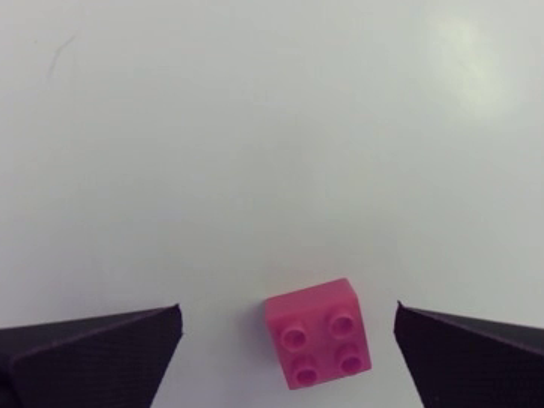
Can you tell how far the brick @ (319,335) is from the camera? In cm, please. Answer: ~11.0 cm
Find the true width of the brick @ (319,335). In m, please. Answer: ~0.031 m
